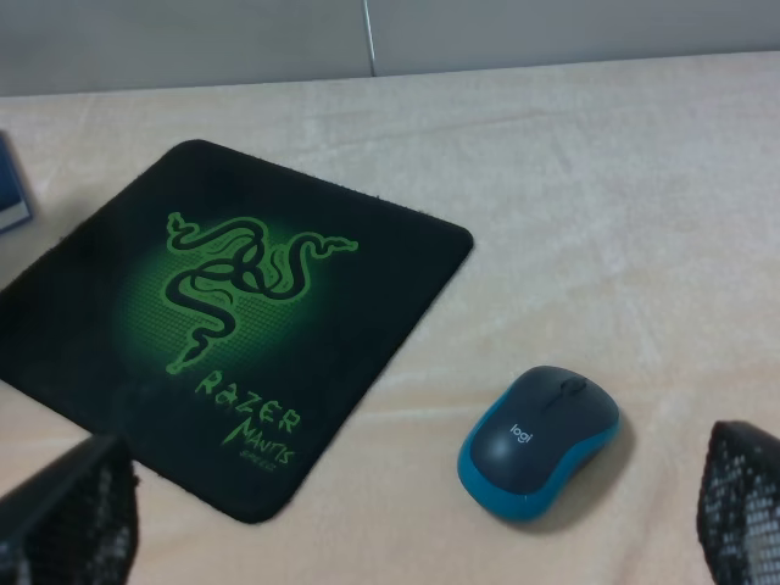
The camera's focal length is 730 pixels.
In the direction the gripper is pointing, how far off is the mouse @ (x=551, y=423), in metres? No need to be exact.
0.22m
Checking alignment with the mouse @ (x=551, y=423): does the arm go left or right?
right
